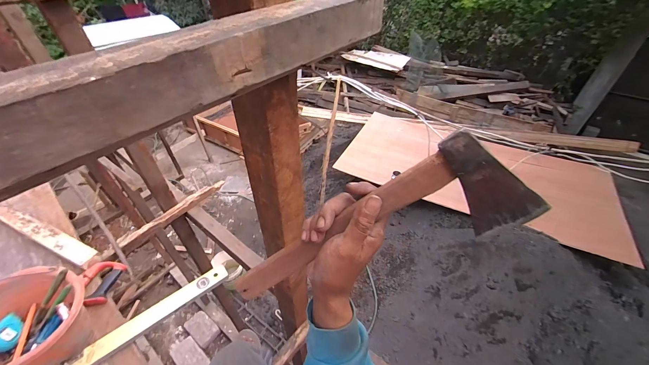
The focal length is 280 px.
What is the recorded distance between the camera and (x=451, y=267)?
2.162 metres

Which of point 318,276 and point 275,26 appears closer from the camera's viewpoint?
point 275,26

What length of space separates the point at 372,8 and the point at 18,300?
103.1 centimetres

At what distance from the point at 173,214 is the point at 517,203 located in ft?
3.702

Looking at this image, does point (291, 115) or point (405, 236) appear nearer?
point (291, 115)

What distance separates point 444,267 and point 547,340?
74.0cm

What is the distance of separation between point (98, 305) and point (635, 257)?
274.2cm

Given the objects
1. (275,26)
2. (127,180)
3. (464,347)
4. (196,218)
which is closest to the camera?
(275,26)

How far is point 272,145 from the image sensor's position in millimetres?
351

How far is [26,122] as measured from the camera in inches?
5.39

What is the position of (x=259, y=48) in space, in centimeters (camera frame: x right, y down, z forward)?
(-5.1, -10.6, 21.8)

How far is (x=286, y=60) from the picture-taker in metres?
0.245

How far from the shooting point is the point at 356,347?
12.86 inches

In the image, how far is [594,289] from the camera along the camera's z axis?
1489 millimetres

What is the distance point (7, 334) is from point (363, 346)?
2.902ft

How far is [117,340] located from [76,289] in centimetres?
16.8

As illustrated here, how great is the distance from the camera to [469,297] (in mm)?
1957

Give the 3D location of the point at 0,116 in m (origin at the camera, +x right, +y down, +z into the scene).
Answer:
(-0.152, -0.031, 0.129)

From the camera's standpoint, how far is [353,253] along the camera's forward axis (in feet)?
0.896

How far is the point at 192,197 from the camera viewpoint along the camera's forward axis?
3.678ft

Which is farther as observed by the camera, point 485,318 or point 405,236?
point 405,236

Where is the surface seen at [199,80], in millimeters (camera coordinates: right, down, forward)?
(-87, -71, 194)

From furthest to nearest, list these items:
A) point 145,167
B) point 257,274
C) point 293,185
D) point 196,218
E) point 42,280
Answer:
point 196,218 → point 145,167 → point 42,280 → point 293,185 → point 257,274
